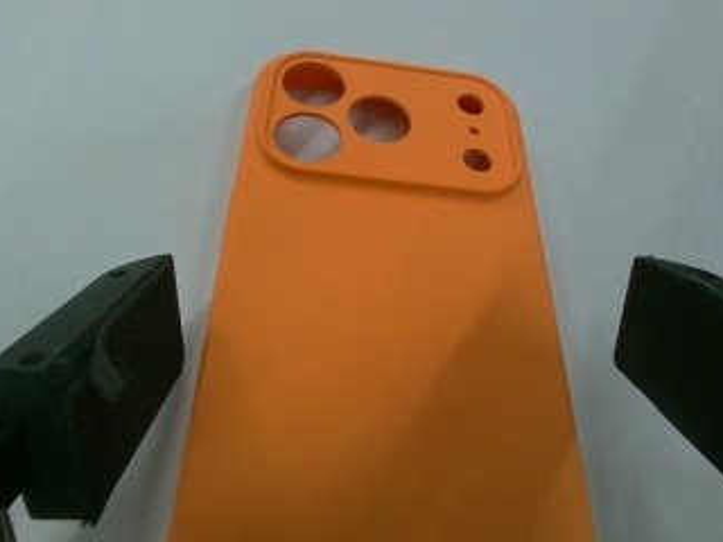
What's the camera depth reading for the spot at x=184, y=385? Reply in plain English. -> Looks like 95mm.
camera to the case located at x=378, y=339 distance pls
Reply in plain English. -> 101mm, roughly.
What depth would a depth sensor at the camera report for the spot at x=231, y=263? Reply in plain English. -> The spot at x=231, y=263 sits about 104mm away.
which of the spot at x=663, y=319 and the spot at x=620, y=385 does the camera see from farther away
Reply in plain English. -> It's the spot at x=620, y=385.
Which object, the spot at x=516, y=412 or the spot at x=32, y=175, has more distance to the camera? Reply in plain English. -> The spot at x=32, y=175 lies farther out.
